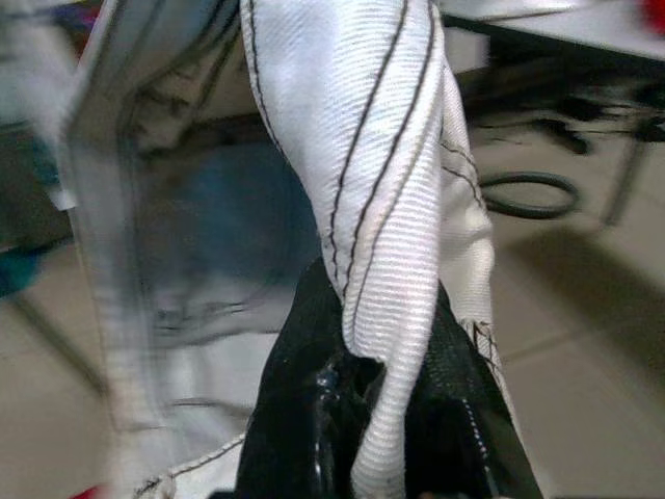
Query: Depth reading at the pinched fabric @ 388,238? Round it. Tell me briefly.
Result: Roughly 0.06 m.
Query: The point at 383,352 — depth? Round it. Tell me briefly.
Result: The camera is 0.06 m from the point at 383,352.
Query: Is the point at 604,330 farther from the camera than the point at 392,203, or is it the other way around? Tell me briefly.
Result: The more distant is the point at 604,330.
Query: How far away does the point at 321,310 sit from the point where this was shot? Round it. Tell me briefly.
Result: Roughly 0.06 m.
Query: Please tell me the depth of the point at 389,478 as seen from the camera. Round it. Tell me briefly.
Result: Approximately 0.06 m.
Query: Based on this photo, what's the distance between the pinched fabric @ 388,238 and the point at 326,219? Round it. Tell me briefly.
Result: Roughly 0.01 m in a straight line.
